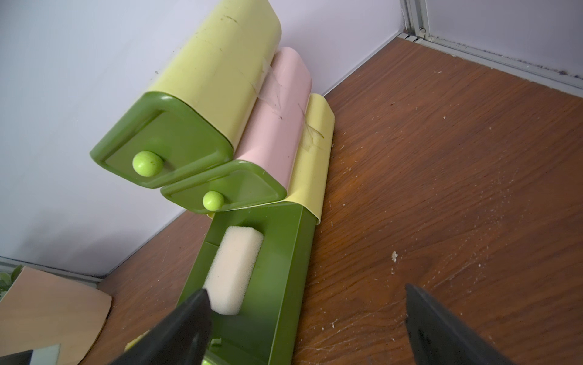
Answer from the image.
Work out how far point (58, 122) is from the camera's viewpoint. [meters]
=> About 0.416 m.
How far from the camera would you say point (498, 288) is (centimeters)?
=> 16.7 cm.
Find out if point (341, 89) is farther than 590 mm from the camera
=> no
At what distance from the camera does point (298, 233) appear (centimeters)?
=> Around 24.7 cm.
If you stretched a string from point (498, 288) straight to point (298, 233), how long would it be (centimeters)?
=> 18.3 cm
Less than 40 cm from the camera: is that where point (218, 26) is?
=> yes
